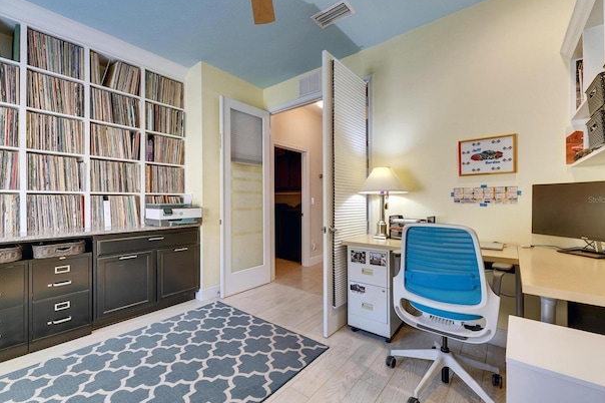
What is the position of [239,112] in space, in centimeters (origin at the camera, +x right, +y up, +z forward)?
(-80, 113, 322)

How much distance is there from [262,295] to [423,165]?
7.57 ft

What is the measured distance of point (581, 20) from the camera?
144 cm

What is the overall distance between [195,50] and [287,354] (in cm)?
308

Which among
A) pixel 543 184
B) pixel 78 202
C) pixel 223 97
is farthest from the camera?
pixel 223 97

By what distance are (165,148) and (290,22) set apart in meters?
1.95

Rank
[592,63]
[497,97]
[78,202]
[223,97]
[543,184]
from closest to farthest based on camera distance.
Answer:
[592,63], [543,184], [497,97], [78,202], [223,97]

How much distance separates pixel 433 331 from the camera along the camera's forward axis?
1.43 m

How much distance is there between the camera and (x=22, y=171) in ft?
6.86

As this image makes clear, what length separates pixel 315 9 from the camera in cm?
213

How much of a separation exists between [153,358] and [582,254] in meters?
2.88

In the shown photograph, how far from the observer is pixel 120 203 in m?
2.65

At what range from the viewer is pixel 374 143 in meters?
2.65

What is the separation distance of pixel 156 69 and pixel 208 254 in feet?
7.23

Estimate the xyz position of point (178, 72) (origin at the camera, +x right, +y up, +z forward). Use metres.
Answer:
(-1.50, 1.57, 3.06)

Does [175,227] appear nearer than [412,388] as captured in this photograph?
No

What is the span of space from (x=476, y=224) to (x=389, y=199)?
754 mm

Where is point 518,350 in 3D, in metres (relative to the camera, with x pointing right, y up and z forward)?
(0.70, -0.48, 0.82)

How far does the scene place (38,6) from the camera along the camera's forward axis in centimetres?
209

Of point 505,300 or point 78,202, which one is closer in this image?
point 505,300

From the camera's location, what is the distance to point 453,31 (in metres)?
2.21

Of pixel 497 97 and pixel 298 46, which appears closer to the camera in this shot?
pixel 497 97

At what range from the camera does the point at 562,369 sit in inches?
28.5
